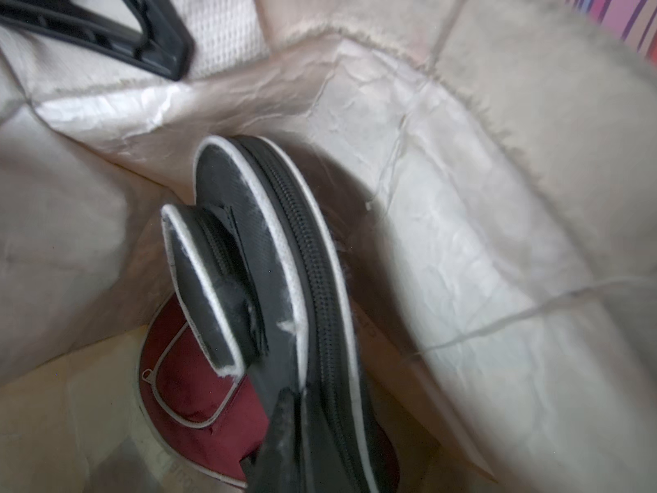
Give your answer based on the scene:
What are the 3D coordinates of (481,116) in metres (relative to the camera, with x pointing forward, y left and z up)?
(0.083, -0.042, 0.034)

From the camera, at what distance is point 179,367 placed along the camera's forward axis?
0.899ft

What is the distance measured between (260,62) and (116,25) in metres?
0.05

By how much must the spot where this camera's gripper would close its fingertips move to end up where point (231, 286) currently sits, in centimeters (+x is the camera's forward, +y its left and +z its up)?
(2.1, 3.1, 3.4)

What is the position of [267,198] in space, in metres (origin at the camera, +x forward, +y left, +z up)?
(0.096, 0.022, 0.016)

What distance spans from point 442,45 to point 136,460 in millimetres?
356

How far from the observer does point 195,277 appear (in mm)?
122

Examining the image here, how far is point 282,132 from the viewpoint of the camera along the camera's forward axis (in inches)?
5.46

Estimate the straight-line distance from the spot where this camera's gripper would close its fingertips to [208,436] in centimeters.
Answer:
22.9

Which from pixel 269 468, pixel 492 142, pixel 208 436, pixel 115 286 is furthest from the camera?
pixel 208 436

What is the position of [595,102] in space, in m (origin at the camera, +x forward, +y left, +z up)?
(0.071, -0.060, 0.030)

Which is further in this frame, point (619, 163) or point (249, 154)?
point (249, 154)

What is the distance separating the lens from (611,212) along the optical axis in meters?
0.07

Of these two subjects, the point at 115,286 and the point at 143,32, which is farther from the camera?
the point at 115,286

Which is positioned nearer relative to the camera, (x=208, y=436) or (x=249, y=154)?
(x=249, y=154)

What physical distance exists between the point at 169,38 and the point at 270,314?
0.318 feet

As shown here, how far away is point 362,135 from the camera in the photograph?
119 mm

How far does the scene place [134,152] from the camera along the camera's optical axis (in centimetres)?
13.1

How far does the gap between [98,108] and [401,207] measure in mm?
132

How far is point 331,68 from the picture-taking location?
0.350 ft

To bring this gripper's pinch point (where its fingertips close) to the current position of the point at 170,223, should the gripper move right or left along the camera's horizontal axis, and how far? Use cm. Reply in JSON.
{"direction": "left", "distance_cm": 6.5}

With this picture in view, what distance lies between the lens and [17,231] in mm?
121

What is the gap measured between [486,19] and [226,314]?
12.3 centimetres

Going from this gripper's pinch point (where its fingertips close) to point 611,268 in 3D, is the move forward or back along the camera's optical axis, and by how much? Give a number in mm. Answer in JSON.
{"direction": "back", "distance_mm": 22}

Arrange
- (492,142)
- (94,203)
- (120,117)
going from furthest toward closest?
(94,203)
(120,117)
(492,142)

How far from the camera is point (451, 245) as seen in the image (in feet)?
0.33

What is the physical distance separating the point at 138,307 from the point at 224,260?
204 mm
